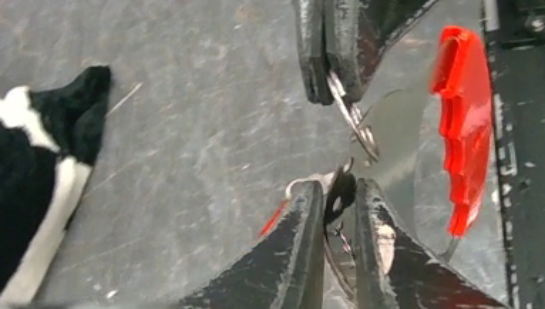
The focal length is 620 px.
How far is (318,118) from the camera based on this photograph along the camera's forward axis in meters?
0.580

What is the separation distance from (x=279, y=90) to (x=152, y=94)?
0.482 feet

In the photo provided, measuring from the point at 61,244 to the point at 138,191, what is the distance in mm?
84

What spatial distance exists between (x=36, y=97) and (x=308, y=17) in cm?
60.2

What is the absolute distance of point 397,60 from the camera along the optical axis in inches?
23.02

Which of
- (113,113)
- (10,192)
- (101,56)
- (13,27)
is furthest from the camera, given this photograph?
(13,27)

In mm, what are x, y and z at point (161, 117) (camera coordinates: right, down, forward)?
(-112, -39, 653)

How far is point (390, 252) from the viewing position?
0.322 ft

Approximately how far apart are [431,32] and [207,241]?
29.1 centimetres

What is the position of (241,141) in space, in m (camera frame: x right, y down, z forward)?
(-0.028, -0.013, 0.598)

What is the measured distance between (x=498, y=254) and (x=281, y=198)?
0.191m

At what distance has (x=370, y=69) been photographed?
0.459ft

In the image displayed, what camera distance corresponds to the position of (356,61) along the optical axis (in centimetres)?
13.2

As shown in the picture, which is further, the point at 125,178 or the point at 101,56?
the point at 101,56

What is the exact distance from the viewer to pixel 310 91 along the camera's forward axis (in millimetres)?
135

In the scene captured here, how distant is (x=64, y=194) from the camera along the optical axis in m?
0.585

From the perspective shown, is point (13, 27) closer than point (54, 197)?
No

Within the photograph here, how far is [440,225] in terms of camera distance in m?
0.479

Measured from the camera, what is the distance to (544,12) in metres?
0.538

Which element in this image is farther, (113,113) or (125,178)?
(113,113)

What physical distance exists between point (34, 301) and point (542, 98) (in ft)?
1.575

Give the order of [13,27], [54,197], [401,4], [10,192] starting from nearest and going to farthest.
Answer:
[401,4] < [10,192] < [54,197] < [13,27]

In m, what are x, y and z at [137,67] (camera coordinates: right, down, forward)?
(-0.149, -0.099, 0.709)
